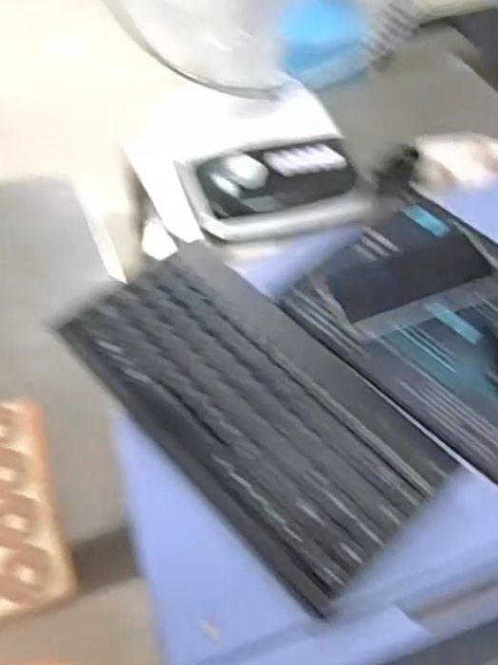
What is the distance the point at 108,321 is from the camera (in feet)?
1.662

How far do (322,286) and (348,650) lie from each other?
28.9 cm

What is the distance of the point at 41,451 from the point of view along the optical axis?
756mm

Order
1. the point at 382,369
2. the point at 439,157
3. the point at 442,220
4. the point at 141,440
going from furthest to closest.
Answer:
the point at 439,157
the point at 442,220
the point at 382,369
the point at 141,440

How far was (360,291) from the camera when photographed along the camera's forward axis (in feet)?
1.879

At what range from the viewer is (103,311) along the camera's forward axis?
1.677 feet

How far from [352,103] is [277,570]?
0.928 meters

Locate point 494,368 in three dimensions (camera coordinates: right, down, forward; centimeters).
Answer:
(20.0, 3.0, 53.9)

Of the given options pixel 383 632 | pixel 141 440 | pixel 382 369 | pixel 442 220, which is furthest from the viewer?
pixel 442 220

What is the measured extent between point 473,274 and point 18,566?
0.530m

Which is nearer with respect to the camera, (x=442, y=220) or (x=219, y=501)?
(x=219, y=501)

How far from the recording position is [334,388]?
48.9cm

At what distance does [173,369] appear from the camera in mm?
489

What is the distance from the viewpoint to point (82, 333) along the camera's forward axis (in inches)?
19.85

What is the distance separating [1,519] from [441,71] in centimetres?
101.6

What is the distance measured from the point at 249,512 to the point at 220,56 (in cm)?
66.9

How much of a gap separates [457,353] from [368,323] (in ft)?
0.252

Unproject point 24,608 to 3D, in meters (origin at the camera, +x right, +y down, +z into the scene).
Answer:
(-0.228, 0.281, 0.652)

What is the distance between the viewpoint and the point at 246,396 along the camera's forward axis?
1.571 ft

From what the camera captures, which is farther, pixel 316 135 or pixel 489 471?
pixel 316 135

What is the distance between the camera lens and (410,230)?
2.026 ft

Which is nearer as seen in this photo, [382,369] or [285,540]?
[285,540]

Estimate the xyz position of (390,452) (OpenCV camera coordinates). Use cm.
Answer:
(10.0, 8.5, 46.3)
